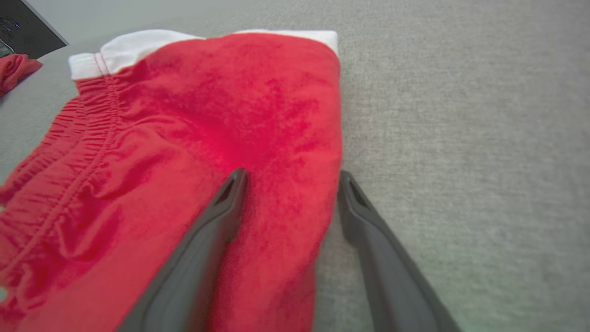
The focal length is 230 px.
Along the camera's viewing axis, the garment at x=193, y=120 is 0.116 meters out.
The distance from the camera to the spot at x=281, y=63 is 0.103 meters.
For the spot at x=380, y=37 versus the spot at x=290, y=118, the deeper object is the spot at x=380, y=37.
